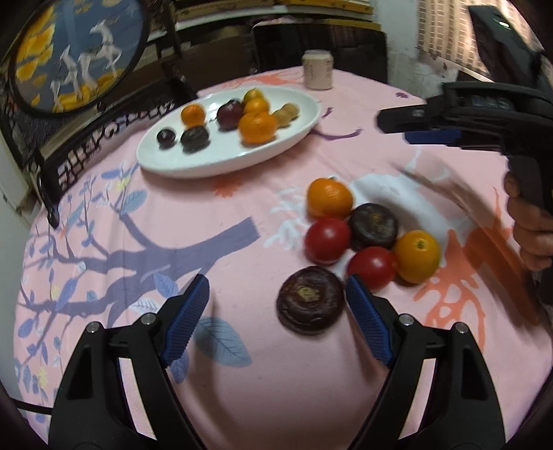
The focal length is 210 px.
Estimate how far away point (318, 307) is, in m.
0.109
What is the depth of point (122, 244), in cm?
16.5
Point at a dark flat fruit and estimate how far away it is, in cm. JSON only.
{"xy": [373, 226], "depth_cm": 13.7}
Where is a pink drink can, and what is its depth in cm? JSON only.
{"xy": [317, 69], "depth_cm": 35.6}
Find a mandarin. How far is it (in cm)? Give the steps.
Pixel: (330, 197)
Edge pixels: (306, 199), (353, 197)
Size in pixels = √((353 - 306)² + (199 - 197)²) = 47 px
Real size ≈ 3.5 cm
Distance from the camera = focal length · real size / size in pixels = 210 · 3.5 / 47 = 15.6 cm
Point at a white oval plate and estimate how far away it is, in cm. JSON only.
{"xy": [211, 162], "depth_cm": 17.2}
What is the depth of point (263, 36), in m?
2.032
